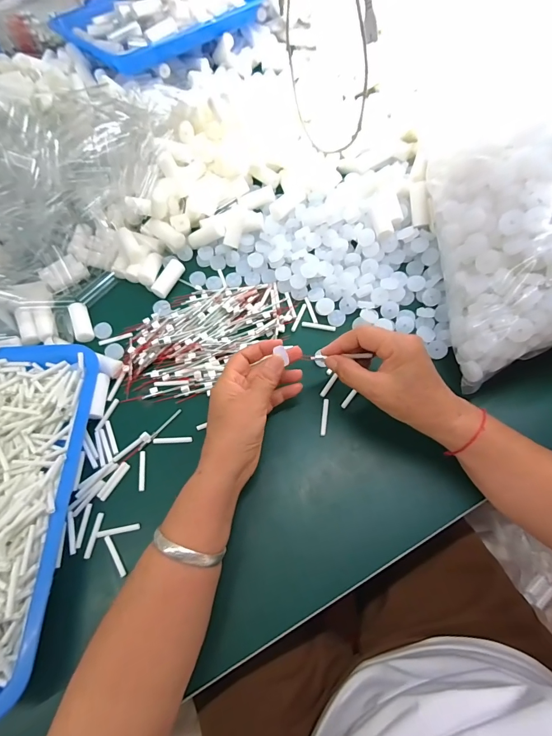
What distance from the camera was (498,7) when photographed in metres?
0.844

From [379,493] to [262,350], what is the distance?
181mm

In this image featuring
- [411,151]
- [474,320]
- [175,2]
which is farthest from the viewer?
[175,2]

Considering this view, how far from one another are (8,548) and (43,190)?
0.417m

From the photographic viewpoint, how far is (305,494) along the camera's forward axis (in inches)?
13.29

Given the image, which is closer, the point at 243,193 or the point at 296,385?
the point at 296,385

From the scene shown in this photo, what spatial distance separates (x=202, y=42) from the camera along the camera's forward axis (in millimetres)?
679

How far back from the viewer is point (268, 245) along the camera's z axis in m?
0.467

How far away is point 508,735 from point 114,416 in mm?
413

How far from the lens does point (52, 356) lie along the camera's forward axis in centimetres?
39.8

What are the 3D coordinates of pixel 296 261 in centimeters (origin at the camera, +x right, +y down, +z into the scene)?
(2.7, -13.4, 45.9)

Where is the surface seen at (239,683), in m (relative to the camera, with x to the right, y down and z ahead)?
(-0.038, 0.339, 0.358)

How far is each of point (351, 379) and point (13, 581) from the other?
328 millimetres

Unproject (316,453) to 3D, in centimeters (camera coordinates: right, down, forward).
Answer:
(4.2, 8.8, 35.4)

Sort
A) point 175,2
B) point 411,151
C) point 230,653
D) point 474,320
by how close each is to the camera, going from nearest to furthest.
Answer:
point 230,653 < point 474,320 < point 411,151 < point 175,2

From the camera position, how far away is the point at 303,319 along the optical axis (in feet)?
1.412

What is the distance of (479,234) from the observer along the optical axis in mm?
343

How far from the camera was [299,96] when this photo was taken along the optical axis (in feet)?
2.094

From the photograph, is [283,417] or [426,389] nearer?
[426,389]

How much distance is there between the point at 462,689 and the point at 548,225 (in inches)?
15.51

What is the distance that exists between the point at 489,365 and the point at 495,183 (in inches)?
6.63

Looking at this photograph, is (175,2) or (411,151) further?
(175,2)

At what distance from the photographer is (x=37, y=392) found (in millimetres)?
382
